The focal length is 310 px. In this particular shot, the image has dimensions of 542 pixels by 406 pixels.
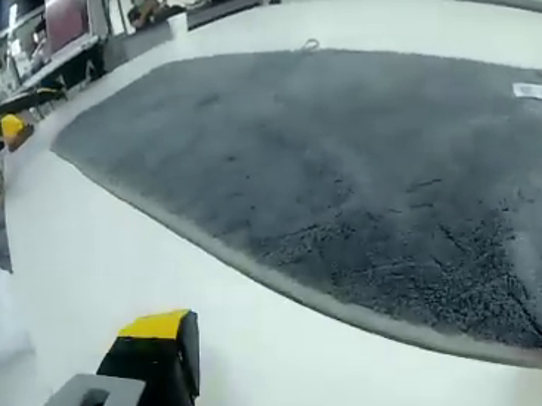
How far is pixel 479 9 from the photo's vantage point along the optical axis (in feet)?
1.937

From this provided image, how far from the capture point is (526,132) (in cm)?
16.6

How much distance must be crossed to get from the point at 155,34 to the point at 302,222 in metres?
2.894

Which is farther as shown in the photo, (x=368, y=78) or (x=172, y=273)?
(x=368, y=78)

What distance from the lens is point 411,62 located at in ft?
1.012

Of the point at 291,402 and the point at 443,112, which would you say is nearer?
the point at 291,402

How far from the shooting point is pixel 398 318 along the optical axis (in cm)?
11.3

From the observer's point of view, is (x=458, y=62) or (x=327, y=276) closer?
(x=327, y=276)

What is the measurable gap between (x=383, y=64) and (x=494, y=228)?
0.864ft

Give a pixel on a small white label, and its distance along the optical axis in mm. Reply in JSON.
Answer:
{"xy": [536, 93], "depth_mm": 203}

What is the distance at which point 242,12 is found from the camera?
1.180 m

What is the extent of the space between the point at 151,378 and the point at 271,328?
0.209 feet

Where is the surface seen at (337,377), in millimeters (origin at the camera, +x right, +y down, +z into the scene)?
(21, 68, 106)

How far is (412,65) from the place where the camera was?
30.2cm

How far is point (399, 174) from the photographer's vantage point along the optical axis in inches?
6.67

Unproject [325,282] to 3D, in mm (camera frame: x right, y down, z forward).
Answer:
(23, 36, 135)

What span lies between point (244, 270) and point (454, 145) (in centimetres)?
15.3

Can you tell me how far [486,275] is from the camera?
107 millimetres
